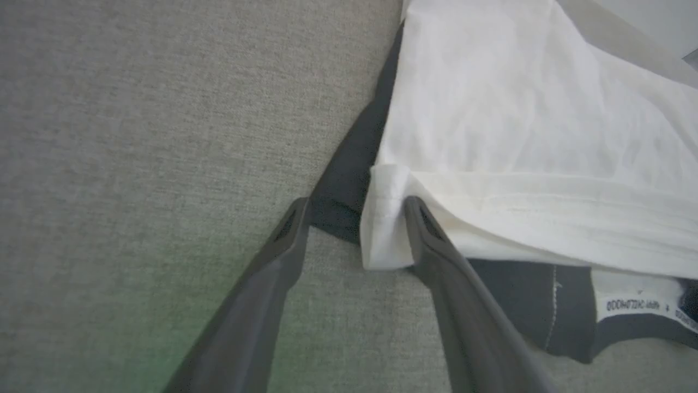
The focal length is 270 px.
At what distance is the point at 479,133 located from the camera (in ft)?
0.52

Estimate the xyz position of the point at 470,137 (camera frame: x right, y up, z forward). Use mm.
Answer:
(71, 29, 154)

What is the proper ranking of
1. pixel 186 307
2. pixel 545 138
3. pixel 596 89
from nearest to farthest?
pixel 186 307 → pixel 545 138 → pixel 596 89

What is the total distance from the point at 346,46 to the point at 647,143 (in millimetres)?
226

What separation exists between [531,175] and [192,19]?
201mm

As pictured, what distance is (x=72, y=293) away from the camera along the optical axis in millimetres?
85

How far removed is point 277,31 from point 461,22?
0.401 ft

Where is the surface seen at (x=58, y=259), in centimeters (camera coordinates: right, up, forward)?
(-9.8, -2.5, 8.6)

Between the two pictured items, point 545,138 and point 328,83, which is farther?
point 545,138

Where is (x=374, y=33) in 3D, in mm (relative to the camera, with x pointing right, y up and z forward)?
(16, 88, 153)

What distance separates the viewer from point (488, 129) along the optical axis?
159 millimetres

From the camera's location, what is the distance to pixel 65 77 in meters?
0.10

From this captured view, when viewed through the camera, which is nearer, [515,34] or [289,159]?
[289,159]

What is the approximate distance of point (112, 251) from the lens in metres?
0.09

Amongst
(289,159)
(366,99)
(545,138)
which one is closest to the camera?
(289,159)

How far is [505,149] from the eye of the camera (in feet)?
0.53

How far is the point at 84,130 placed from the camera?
9.9 centimetres

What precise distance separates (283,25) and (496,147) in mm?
137

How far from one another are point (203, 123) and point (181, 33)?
48mm

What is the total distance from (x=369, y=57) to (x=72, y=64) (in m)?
0.13

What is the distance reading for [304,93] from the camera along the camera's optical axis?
12.8 cm

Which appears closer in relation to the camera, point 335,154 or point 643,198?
point 335,154

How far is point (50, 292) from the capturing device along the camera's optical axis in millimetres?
83
